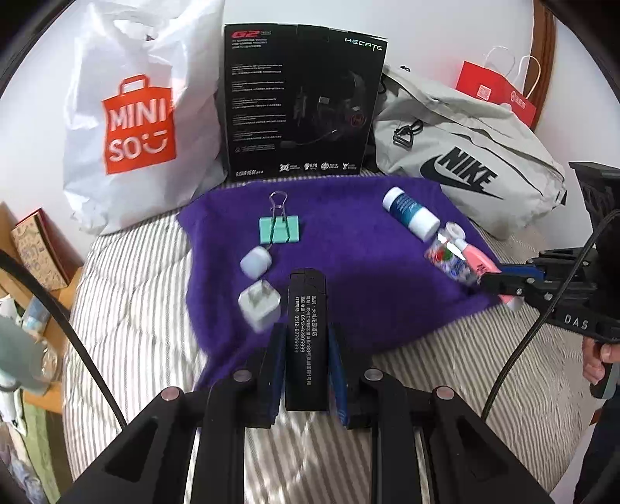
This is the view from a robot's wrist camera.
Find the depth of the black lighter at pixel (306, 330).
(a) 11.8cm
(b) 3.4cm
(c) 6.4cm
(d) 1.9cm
(a)
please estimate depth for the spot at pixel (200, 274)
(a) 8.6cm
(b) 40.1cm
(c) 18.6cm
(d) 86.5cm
(c)
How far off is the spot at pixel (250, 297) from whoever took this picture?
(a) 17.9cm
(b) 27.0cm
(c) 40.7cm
(a)
